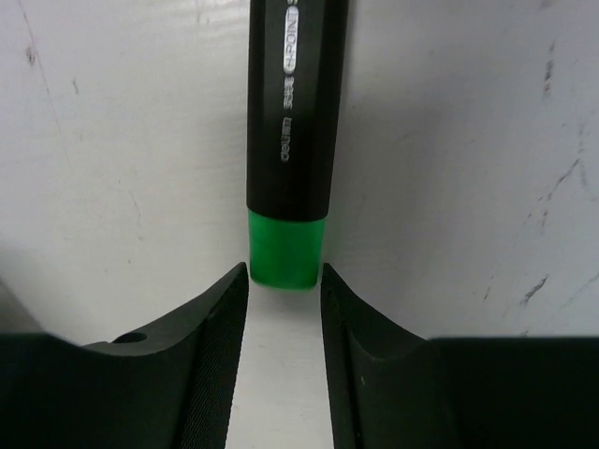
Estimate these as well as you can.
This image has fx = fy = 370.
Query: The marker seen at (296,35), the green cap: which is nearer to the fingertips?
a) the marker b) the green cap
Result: b
